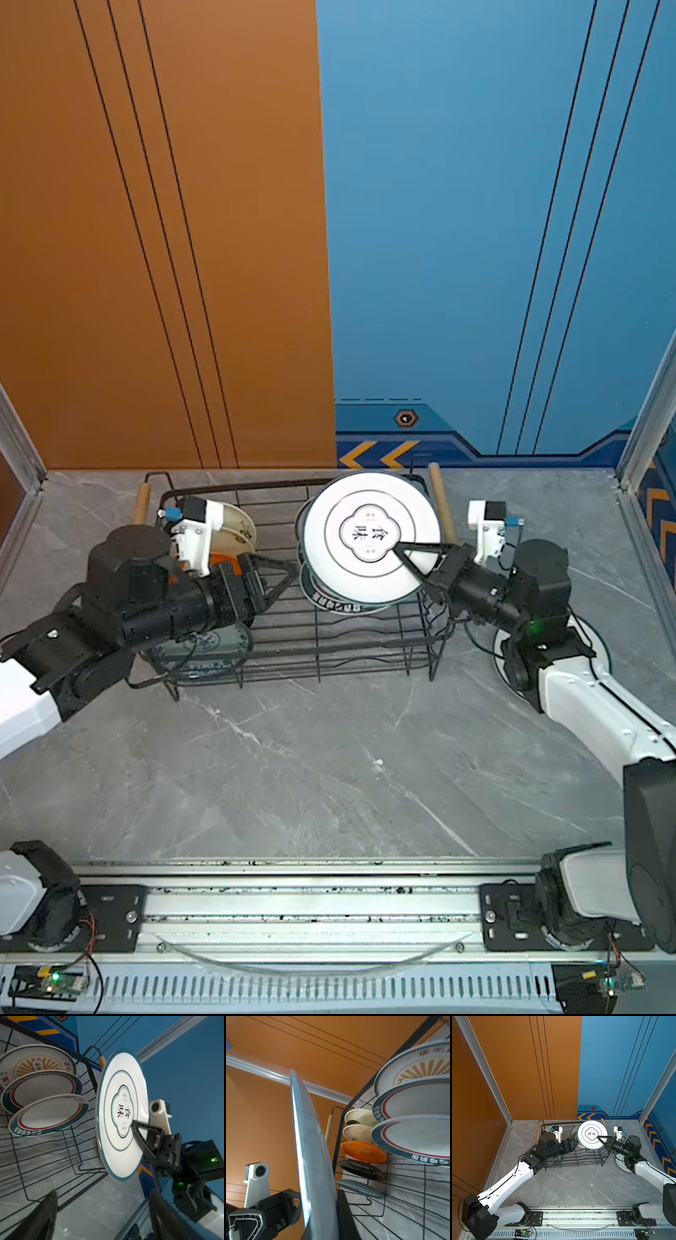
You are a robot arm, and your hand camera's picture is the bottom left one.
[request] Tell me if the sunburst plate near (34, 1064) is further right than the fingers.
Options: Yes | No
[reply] No
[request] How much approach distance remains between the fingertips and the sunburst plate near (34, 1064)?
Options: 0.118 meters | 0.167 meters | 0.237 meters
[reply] 0.237 meters
